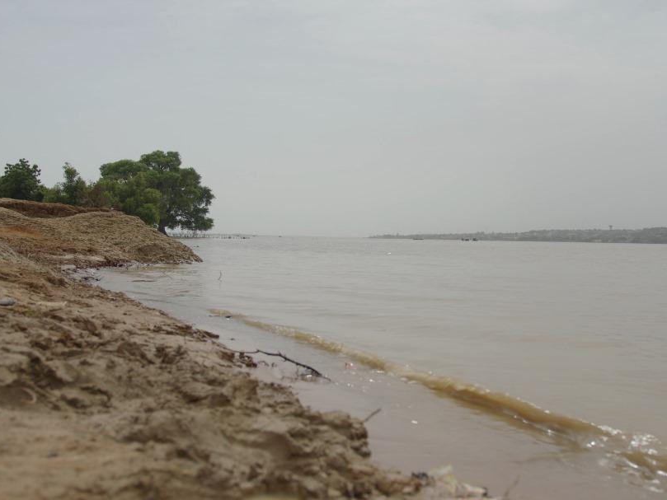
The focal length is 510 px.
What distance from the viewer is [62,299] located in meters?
6.13

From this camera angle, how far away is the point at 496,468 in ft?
10.3

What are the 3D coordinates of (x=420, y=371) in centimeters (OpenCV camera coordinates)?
(90, 126, 532)

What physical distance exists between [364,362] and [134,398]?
3138 millimetres

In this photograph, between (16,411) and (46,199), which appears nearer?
(16,411)

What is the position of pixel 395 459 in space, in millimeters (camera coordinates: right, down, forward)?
(377, 1276, 3124)

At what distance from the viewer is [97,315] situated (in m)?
5.40

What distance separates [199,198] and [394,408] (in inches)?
2315

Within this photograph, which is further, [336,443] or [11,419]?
[336,443]

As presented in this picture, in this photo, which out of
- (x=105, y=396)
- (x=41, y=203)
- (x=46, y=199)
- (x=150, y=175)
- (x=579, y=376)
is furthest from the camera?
(x=150, y=175)

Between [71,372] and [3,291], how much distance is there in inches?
116

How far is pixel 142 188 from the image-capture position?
45543mm

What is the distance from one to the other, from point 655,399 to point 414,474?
3.17 m

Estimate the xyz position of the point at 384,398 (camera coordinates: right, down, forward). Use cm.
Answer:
(44, 128, 442)

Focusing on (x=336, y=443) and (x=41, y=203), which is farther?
(x=41, y=203)

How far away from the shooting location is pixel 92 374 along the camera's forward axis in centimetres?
308

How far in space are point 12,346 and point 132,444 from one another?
4.58 feet

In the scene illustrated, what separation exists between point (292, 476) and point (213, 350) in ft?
9.85

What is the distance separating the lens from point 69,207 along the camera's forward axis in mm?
24234

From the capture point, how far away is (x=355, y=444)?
2910 mm

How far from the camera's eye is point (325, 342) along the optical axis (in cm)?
664

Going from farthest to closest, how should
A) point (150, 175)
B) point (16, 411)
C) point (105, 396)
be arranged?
point (150, 175), point (105, 396), point (16, 411)

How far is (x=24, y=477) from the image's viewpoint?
1834mm
